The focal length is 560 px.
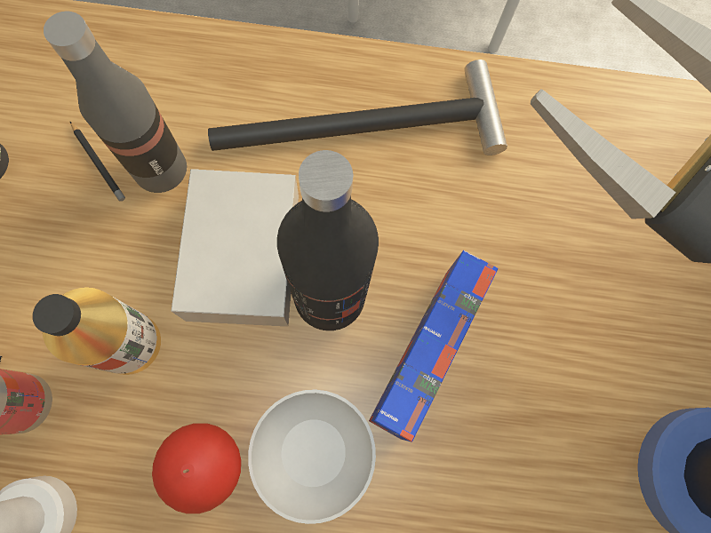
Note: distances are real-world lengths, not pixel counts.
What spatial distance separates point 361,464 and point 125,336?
24.7 centimetres

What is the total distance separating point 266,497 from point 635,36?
153.7 centimetres

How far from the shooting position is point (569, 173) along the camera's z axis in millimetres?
645

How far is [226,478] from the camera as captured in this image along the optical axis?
0.488 metres

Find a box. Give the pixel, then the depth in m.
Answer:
(234,249), 0.547 m

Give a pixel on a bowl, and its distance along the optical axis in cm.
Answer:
(311, 457), 54.7 cm

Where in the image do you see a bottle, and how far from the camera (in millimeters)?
[117, 107], 472 millimeters

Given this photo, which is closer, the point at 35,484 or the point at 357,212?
the point at 357,212

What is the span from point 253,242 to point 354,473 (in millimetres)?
244

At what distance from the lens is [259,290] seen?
0.537 metres

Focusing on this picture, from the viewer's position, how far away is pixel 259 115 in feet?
2.134

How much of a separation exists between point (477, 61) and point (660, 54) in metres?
1.121

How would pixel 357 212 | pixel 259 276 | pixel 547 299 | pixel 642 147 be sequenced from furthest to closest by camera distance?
pixel 642 147 → pixel 547 299 → pixel 259 276 → pixel 357 212

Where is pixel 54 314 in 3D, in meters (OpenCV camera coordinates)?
(-0.225, 0.036, 0.418)

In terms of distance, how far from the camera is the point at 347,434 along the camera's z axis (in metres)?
0.551

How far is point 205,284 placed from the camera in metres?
0.536

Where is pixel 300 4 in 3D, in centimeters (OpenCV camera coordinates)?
(-14.5, -69.7, 148.8)

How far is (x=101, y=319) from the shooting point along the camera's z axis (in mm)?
451

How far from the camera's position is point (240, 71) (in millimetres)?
665

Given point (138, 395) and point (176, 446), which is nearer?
point (176, 446)
